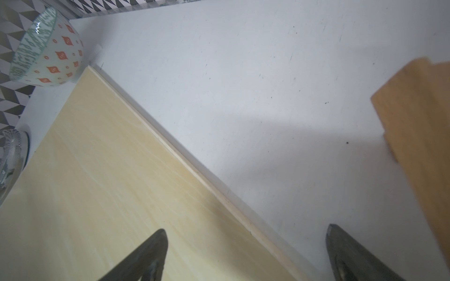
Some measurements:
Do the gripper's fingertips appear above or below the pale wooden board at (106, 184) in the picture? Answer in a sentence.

In the picture, the gripper's fingertips are below the pale wooden board at (106, 184).

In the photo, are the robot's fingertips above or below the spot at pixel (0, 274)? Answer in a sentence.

The robot's fingertips appear above the spot at pixel (0, 274) in the photo.

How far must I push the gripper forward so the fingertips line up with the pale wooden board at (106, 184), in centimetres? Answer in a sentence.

The forward distance from the fingertips along the gripper's axis to the pale wooden board at (106, 184) is 8.2 centimetres.

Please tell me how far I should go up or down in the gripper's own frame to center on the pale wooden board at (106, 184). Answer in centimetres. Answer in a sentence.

The up/down move of the end effector in its own frame that lines it up with the pale wooden board at (106, 184) is 3.5 centimetres down.

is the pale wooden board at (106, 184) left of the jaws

Yep.

